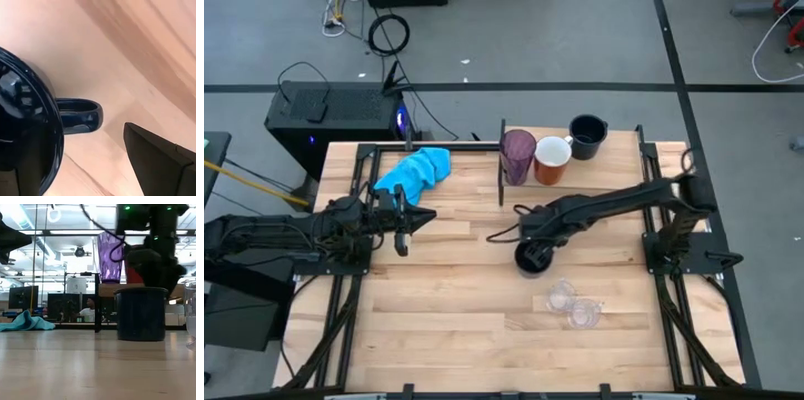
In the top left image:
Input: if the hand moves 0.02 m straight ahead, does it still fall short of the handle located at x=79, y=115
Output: No
